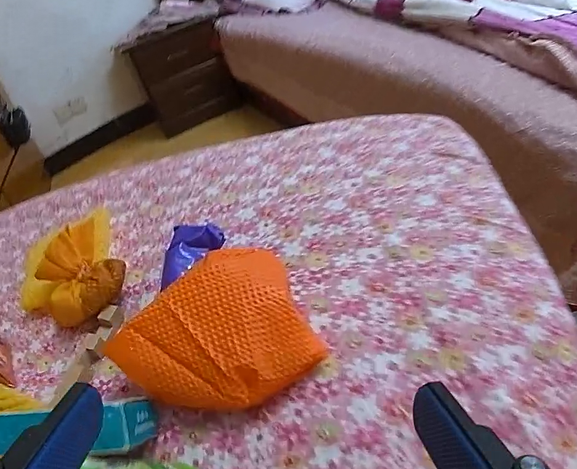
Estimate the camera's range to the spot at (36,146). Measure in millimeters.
~1662 millimeters

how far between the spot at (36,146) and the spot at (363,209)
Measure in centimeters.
~203.6 centimeters

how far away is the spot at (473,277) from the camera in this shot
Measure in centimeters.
~18.7 centimeters

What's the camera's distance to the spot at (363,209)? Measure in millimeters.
~243 millimeters

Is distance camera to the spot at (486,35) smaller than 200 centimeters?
yes

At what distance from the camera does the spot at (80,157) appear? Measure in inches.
~73.2 inches

